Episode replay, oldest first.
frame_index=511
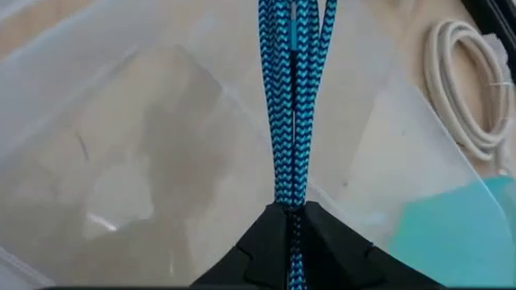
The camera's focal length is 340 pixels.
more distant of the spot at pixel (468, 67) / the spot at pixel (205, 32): spot at pixel (468, 67)
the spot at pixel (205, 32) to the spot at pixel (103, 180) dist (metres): 0.10
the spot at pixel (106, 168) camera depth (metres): 0.14
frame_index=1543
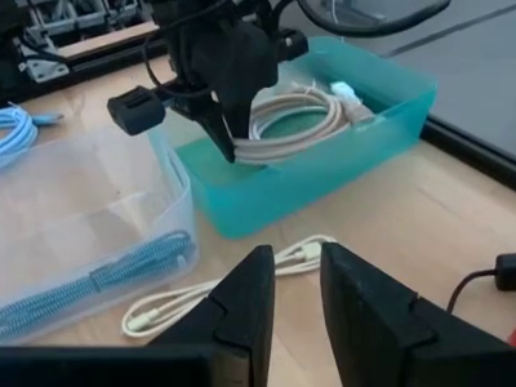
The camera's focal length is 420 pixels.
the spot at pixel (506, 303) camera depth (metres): 0.29
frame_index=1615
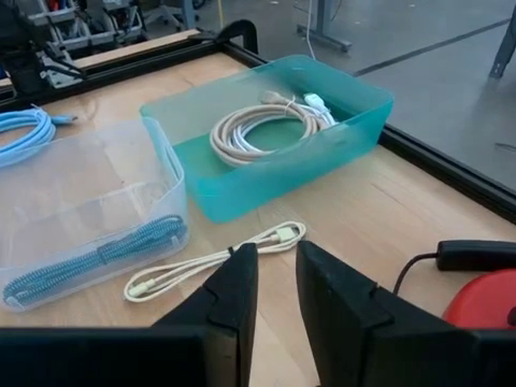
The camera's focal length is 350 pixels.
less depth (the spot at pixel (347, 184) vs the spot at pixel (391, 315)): spot at pixel (391, 315)
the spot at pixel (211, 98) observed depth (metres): 0.47
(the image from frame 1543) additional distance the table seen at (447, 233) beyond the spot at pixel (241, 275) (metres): 0.27
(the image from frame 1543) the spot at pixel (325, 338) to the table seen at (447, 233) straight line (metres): 0.14
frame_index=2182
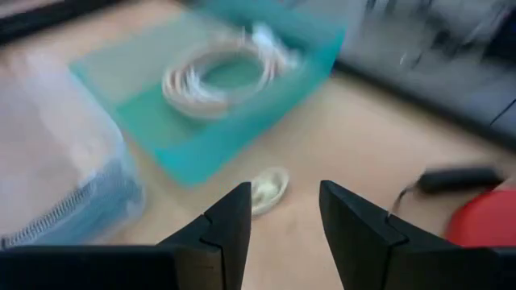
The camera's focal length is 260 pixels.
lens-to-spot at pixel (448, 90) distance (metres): 1.67
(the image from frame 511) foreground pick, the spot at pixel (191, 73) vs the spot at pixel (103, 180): spot at pixel (103, 180)
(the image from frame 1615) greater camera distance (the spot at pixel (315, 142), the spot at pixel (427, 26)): spot at pixel (427, 26)
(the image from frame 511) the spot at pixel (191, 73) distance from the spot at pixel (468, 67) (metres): 0.33
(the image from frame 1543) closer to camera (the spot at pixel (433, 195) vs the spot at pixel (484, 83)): spot at pixel (433, 195)
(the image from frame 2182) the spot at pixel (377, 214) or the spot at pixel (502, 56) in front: spot at pixel (377, 214)
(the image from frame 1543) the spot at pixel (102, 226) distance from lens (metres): 0.40
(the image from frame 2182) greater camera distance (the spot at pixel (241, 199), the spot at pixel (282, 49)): spot at pixel (282, 49)
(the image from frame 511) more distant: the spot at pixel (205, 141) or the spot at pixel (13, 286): spot at pixel (205, 141)
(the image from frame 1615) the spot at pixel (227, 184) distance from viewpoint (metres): 0.33
